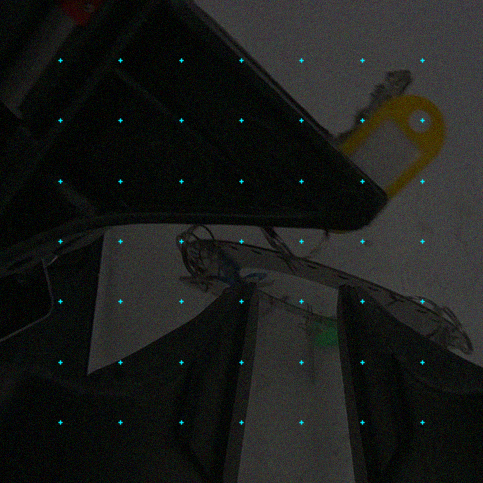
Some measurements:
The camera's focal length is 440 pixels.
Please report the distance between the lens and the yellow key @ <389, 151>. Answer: Its depth is about 12.5 centimetres.
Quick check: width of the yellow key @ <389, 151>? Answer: Close to 2.7 centimetres.
